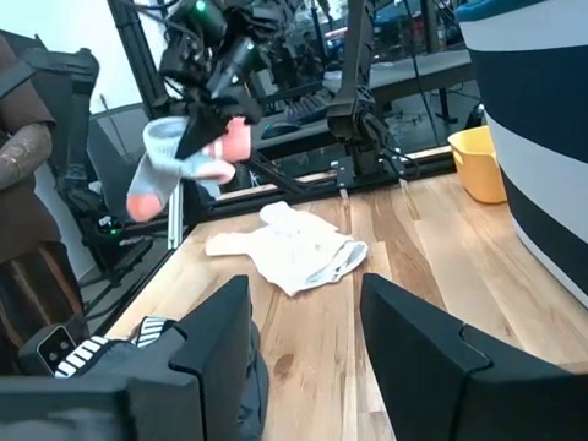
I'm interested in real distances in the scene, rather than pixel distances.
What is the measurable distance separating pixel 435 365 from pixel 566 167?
23.8cm

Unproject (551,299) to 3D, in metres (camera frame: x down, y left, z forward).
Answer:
(0.070, -0.227, 0.361)

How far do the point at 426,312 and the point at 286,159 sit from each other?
111.3 cm

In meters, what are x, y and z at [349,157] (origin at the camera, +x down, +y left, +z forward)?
(-0.125, -0.109, 0.796)

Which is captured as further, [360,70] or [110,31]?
[110,31]

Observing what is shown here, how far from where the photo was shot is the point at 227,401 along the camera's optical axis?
0.07 meters

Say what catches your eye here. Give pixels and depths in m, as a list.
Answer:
- white cloth (295, 250): 0.526 m
- socks (170, 162): 0.493 m

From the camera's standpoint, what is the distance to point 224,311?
80mm

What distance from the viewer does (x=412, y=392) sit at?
0.08 metres

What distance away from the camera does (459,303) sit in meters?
0.39

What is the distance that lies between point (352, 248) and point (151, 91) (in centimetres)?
48.2

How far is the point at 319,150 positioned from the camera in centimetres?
116.7

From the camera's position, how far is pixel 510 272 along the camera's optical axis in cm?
41.2

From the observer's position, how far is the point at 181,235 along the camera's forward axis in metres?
0.76

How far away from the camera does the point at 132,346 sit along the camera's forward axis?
0.36m

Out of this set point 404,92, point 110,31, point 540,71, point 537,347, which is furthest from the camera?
point 110,31

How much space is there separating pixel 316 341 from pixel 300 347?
0.02 m

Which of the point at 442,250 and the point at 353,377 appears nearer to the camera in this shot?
the point at 353,377
